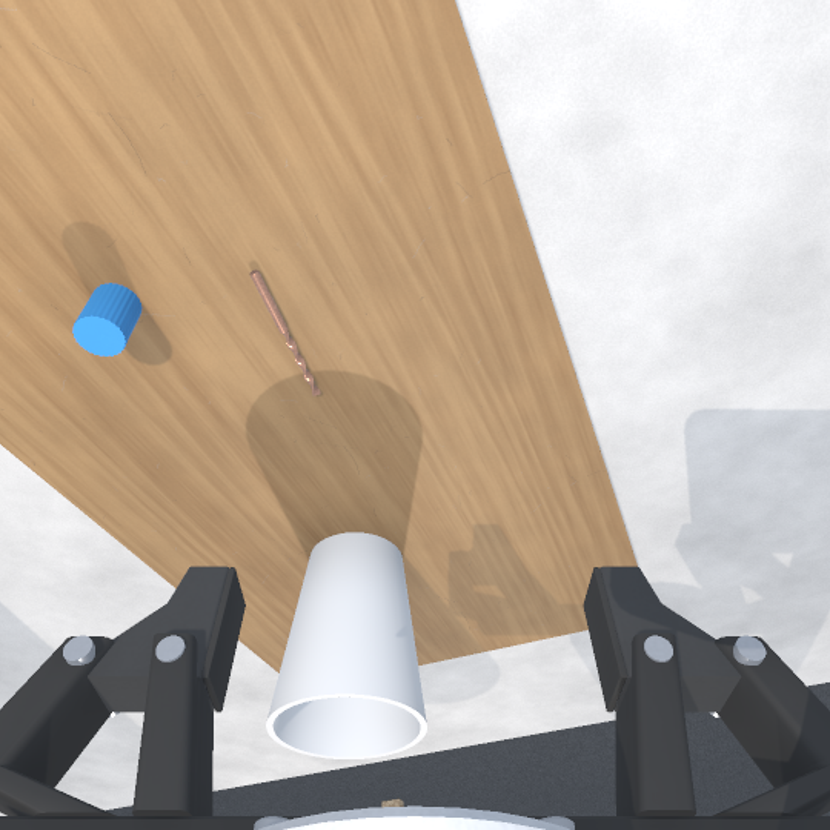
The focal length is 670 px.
Figure out the distance from the fingertips to the cap.
A: 218 millimeters
B: 155 millimeters
C: 308 millimeters
B
Do we move right or left to line up with the cup?
A: right
B: left
B
how far is the drill bit away from the gripper tips
A: 145 millimeters
B: 246 millimeters
C: 86 millimeters
A
Check whether point (670, 572) sits less than 200 millimeters away from the jaw tips.
A: Yes
B: No
B
